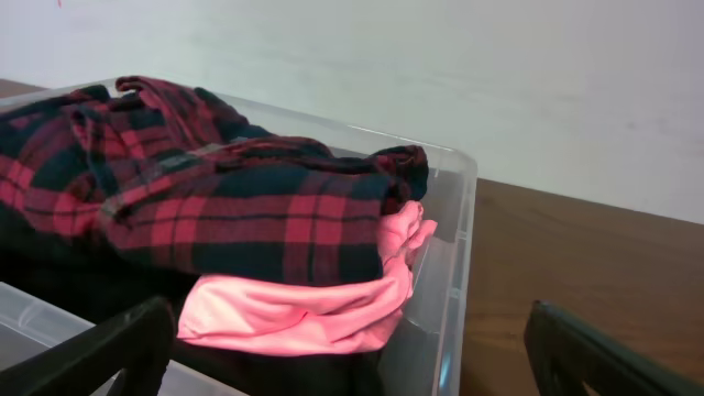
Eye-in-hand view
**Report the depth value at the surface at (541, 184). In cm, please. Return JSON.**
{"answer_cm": 58.7}

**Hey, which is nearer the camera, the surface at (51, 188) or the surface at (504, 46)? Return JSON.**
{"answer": "surface at (51, 188)"}

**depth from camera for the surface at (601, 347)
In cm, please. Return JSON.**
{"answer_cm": 6.9}

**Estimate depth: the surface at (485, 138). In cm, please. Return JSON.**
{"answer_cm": 57.2}

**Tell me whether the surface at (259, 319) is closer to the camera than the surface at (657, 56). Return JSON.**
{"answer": true}

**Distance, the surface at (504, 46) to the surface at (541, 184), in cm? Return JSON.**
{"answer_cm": 23.1}

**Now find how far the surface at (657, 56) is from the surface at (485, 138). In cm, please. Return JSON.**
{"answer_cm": 23.5}

